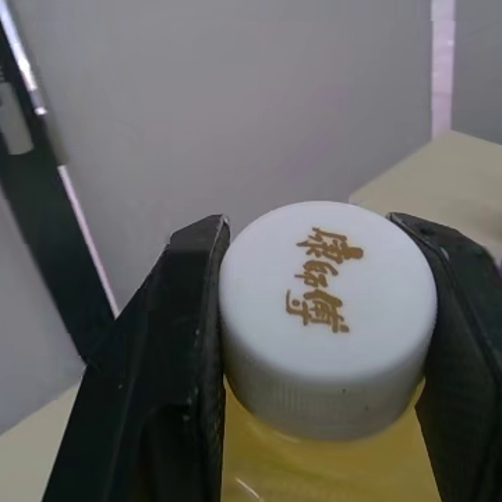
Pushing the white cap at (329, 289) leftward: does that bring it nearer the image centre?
yes

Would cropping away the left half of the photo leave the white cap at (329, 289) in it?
yes

